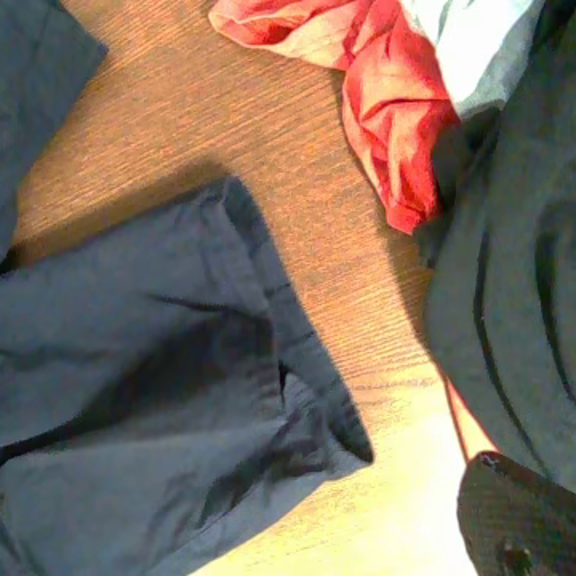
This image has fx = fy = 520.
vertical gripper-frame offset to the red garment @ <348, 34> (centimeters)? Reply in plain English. You need 8.0 cm up.
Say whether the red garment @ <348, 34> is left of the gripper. No.
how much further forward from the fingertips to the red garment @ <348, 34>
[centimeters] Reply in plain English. 27.2 cm in the pointing direction.
